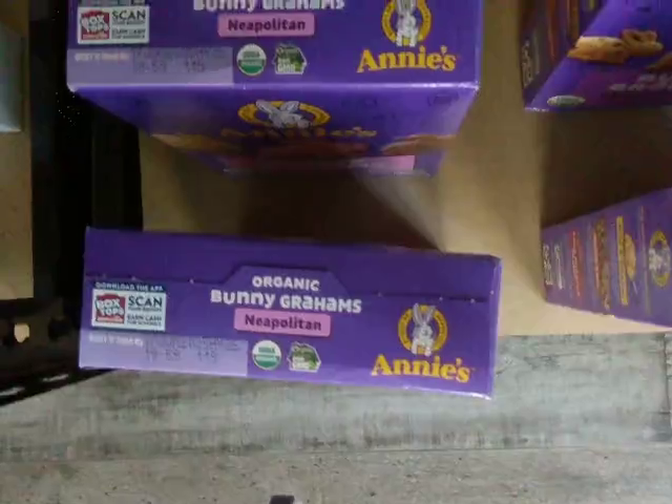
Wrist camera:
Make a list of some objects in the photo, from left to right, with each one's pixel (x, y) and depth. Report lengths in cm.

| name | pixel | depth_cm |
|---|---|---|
| purple cracker box | [233, 84] | 20.8 |
| purple cracker box | [376, 316] | 20.2 |
| purple cracker box | [575, 54] | 29.3 |
| purple cracker box | [616, 260] | 25.8 |

